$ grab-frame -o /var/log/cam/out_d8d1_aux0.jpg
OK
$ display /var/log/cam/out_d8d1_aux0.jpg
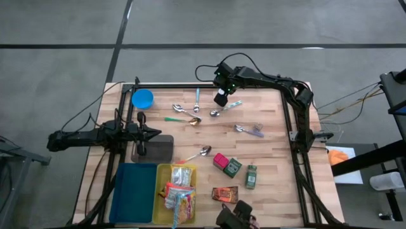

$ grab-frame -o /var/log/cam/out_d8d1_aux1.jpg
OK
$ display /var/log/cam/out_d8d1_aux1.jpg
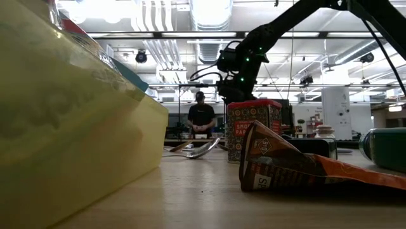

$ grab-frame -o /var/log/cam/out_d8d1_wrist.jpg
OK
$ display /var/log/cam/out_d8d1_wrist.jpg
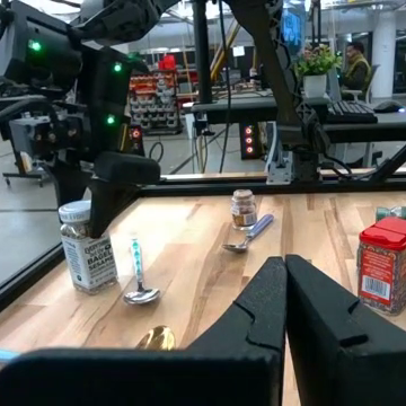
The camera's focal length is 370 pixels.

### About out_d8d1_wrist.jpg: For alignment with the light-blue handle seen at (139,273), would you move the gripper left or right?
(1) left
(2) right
(1) left

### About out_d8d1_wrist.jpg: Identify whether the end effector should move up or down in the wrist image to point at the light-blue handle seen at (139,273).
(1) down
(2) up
(1) down

